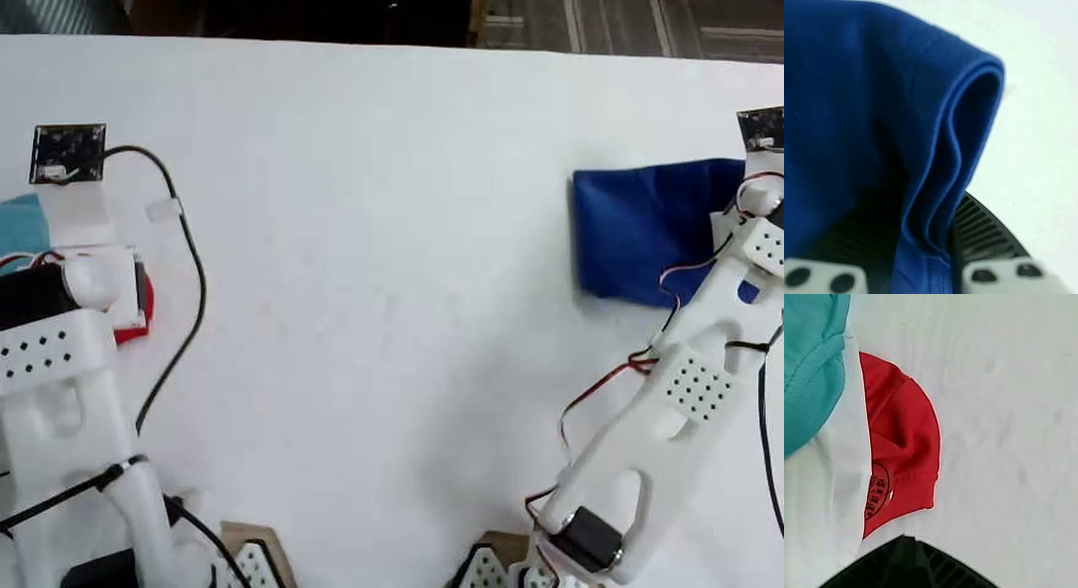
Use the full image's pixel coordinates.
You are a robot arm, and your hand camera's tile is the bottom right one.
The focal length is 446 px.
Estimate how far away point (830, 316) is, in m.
0.210
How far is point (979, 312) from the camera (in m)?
0.243
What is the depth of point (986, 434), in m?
0.240
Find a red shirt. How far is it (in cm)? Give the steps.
Position in the image: (909, 447)
Edges: (899, 368), (902, 516)
Size in the image = √((902 − 899)² + (516 − 368)²) = 148 px
True size ≈ 7.6 cm
Depth = focal length × true size ÷ size in the image = 446 × 7.6 ÷ 148 = 22.9 cm
